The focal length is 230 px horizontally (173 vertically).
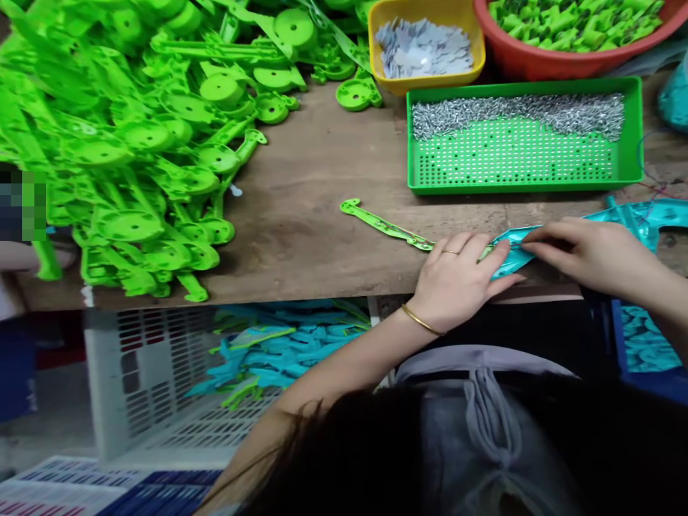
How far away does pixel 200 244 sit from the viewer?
343 mm

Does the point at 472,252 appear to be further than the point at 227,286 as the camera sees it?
No

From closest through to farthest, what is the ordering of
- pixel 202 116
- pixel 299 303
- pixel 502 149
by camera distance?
pixel 502 149, pixel 202 116, pixel 299 303

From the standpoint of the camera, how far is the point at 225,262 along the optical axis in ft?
1.26

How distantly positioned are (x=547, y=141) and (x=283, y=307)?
37.04 inches

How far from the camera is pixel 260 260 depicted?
0.36 m

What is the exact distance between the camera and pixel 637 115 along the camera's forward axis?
0.479 ft

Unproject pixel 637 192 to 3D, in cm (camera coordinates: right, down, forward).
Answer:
(32.5, -10.2, 16.8)

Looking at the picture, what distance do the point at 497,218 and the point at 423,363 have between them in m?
0.29

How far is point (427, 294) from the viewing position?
0.693ft

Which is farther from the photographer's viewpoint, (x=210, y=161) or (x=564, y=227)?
(x=210, y=161)

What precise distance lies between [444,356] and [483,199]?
0.929ft

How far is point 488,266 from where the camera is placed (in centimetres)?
18.4

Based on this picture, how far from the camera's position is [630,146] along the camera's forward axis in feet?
0.50

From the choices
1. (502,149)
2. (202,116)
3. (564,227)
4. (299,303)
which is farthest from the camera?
(299,303)

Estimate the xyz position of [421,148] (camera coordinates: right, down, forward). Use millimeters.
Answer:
(90, -173, 262)

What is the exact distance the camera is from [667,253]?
0.15m

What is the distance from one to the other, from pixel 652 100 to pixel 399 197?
325 millimetres

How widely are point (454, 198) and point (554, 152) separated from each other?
132 millimetres

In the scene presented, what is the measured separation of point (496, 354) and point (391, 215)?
275mm

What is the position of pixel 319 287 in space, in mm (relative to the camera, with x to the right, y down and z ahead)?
(-26, 50, 325)

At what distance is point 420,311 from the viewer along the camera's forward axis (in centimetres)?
21.0
